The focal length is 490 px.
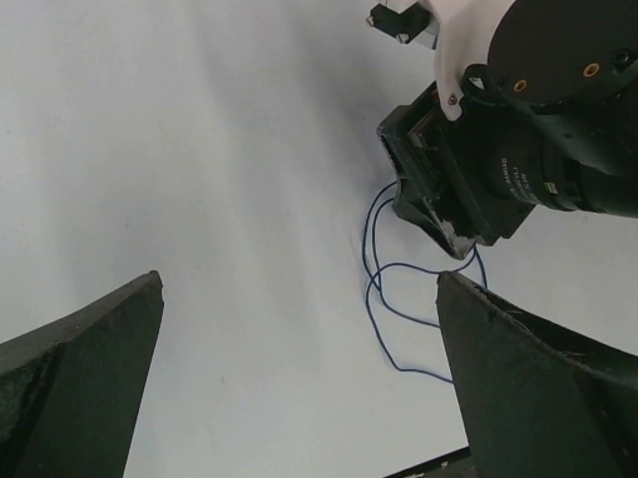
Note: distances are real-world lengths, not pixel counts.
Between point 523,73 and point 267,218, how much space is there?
223mm

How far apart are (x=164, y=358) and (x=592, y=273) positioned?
0.336m

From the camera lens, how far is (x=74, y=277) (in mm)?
321

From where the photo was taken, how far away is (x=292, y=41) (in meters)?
0.372

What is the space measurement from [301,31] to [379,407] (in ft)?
0.943

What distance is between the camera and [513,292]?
0.384 meters

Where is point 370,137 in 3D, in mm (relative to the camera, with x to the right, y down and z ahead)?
(39, -79, 375)

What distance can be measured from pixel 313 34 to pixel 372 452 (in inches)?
12.36

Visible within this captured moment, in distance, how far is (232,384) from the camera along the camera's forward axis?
0.334 m

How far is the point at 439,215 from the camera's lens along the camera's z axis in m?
0.282

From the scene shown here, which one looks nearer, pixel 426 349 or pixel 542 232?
pixel 426 349

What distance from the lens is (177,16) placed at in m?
0.356

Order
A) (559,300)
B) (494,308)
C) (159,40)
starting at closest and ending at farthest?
(494,308) < (159,40) < (559,300)

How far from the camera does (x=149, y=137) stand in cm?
34.2

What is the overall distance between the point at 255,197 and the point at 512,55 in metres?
0.222

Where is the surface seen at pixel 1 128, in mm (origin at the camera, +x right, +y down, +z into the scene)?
(-216, -76, 322)

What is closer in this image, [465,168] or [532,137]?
[532,137]

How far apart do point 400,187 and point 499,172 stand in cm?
8.1

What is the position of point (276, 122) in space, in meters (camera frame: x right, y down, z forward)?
(-0.032, -0.088, 0.362)

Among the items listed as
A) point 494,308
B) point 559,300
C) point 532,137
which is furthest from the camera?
point 559,300

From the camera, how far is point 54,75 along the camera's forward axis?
0.333 metres

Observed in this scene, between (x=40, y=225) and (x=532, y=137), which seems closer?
(x=532, y=137)

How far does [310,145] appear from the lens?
1.197 ft
